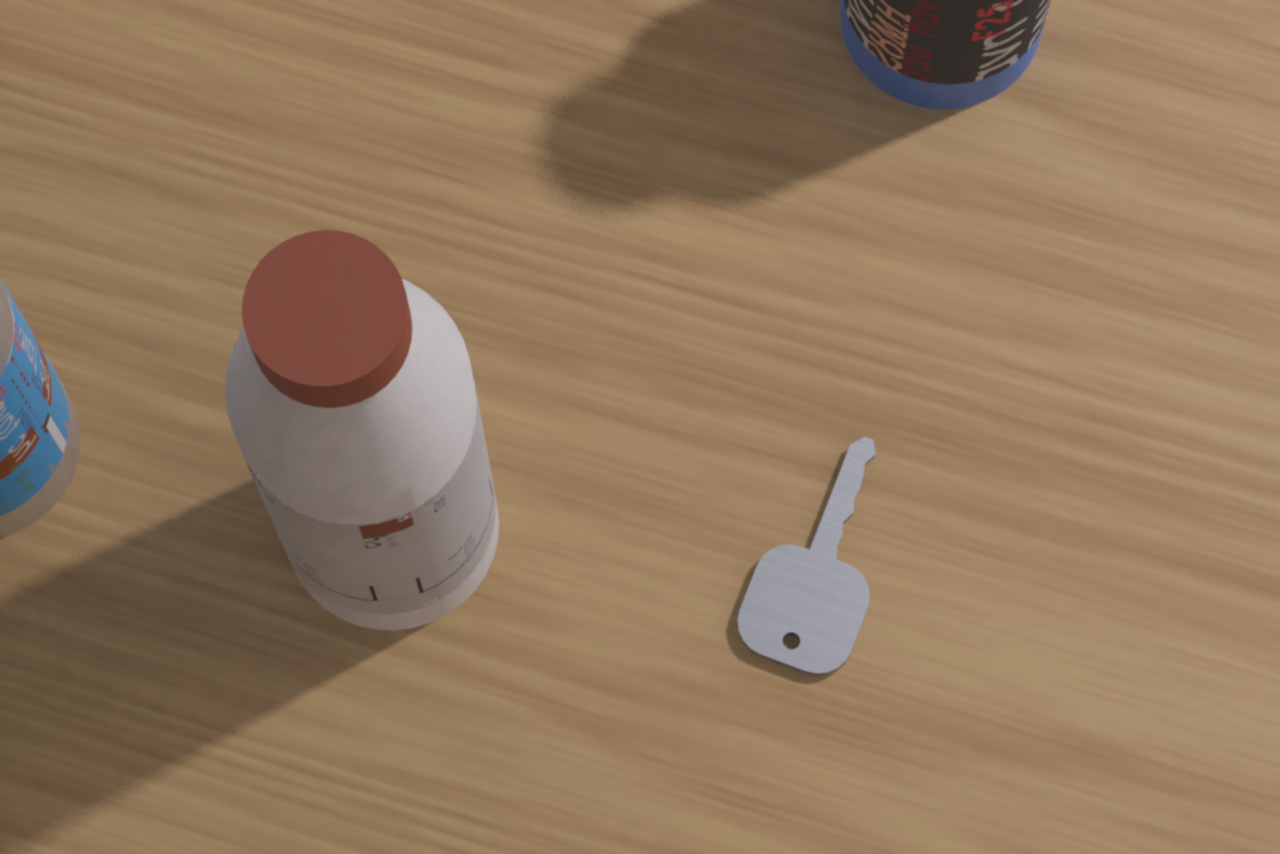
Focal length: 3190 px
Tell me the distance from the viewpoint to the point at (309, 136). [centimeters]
around 74.8 cm

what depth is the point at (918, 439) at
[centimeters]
around 72.5 cm

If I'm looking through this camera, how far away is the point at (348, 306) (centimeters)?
around 57.7 cm

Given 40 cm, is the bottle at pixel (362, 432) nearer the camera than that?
nope

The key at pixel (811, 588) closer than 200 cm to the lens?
yep

